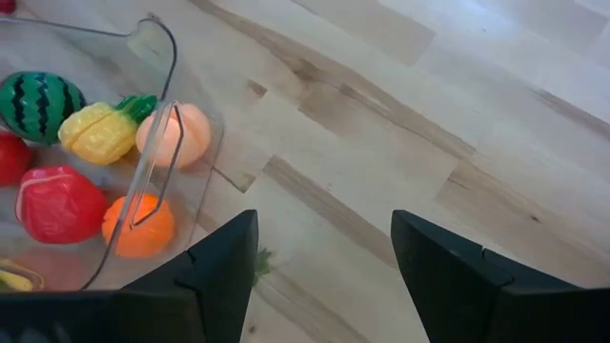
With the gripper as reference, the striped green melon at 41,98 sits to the left.
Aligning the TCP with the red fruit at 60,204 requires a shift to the left.
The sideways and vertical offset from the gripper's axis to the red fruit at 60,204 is 19.1 centimetres left and 4.8 centimetres down.
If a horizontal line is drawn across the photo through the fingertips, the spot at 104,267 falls below it.
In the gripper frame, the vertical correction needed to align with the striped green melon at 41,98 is 2.2 centimetres up.
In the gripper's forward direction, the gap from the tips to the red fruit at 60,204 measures 10.8 centimetres.
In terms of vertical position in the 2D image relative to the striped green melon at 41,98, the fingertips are further down.
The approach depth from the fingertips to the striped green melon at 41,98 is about 16.1 centimetres.
